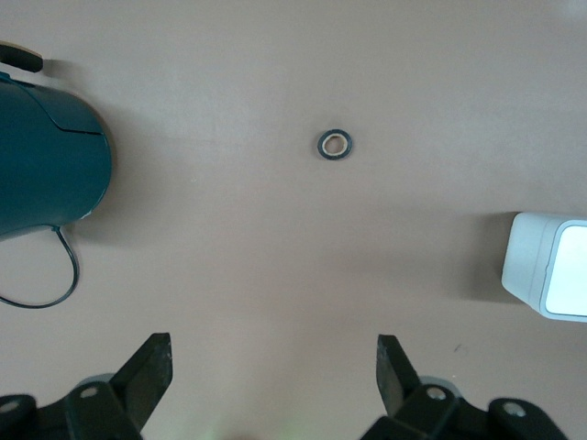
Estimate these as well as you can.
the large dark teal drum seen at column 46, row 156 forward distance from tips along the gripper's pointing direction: 0.299 meters
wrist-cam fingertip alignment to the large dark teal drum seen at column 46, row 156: left 0.311 meters and up 0.123 meters
